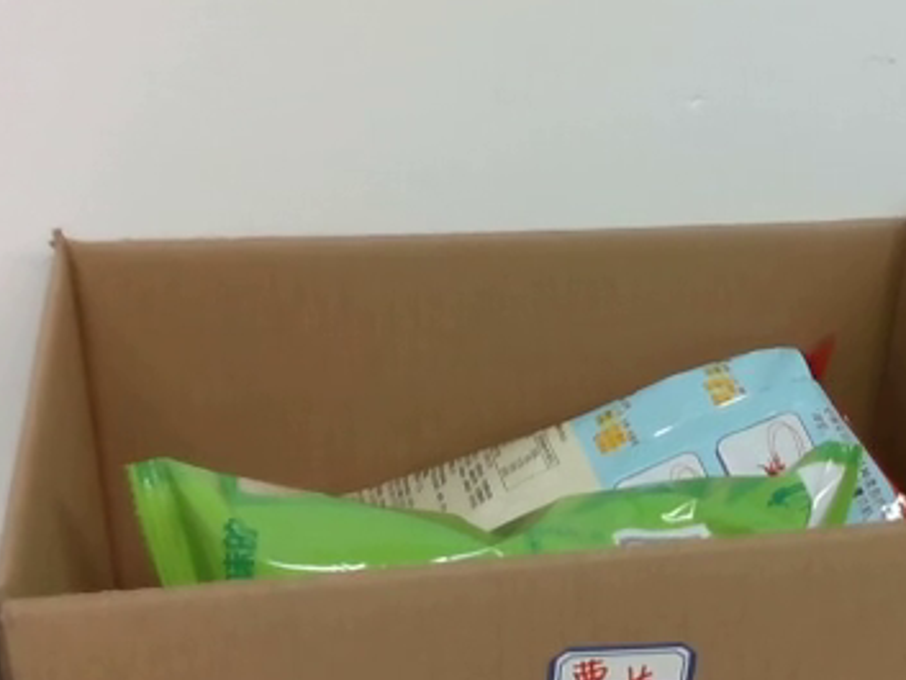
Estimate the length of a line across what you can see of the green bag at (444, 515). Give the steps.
Physical size ≈ 20.1 cm
Edge pixels: (143, 523), (851, 505)
Size in pixels = √((851 - 143)² + (523 - 505)²) = 708 px
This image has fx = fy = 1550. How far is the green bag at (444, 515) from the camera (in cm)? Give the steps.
Depth = focal length × physical size / size in pixels = 1550 × 20.1 / 708 = 44.0 cm
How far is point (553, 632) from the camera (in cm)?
38.1
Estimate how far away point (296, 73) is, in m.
0.522
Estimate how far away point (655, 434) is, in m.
0.524
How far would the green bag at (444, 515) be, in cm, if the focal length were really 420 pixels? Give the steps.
Depth = focal length × physical size / size in pixels = 420 × 20.1 / 708 = 11.9 cm
